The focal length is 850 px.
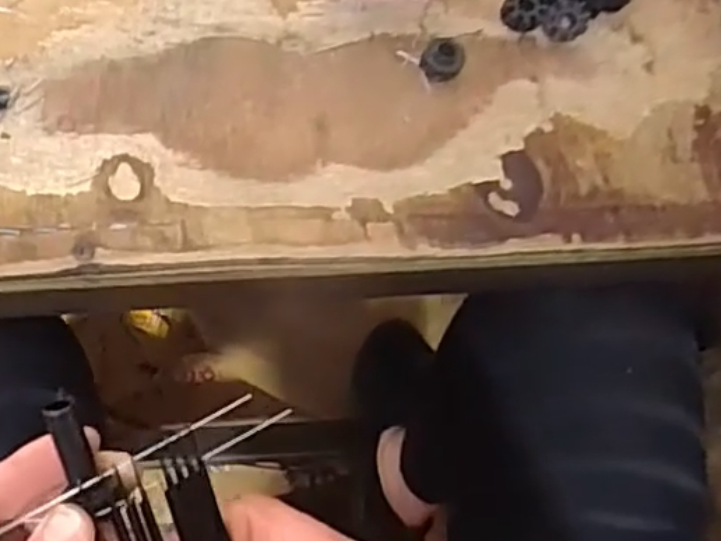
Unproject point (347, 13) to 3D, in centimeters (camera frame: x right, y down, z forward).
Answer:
(-0.9, -12.3, 41.1)

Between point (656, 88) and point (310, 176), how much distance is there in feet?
0.55

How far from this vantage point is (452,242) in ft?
1.24

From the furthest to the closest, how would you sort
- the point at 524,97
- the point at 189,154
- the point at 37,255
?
the point at 524,97
the point at 189,154
the point at 37,255

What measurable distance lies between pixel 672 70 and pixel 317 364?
23.09 inches

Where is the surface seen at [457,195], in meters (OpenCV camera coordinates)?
(0.039, -0.033, 0.386)

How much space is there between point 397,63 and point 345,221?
88 mm

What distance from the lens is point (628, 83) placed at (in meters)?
0.42

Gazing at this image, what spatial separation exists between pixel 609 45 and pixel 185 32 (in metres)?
0.20

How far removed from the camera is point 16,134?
354mm

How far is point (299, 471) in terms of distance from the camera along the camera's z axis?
104.0 cm

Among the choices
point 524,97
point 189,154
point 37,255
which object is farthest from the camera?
point 524,97

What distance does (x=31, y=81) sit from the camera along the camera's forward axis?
36.4cm

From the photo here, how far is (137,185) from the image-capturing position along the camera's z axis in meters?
0.36

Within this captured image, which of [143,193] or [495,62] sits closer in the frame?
[143,193]

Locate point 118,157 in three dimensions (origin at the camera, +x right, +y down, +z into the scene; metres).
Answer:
(-0.107, -0.050, 0.360)

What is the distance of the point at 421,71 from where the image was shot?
0.41m

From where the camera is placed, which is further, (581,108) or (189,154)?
(581,108)

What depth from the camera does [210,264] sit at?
35.3 centimetres

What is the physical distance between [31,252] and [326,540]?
0.558 feet

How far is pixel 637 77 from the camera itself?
0.43 m
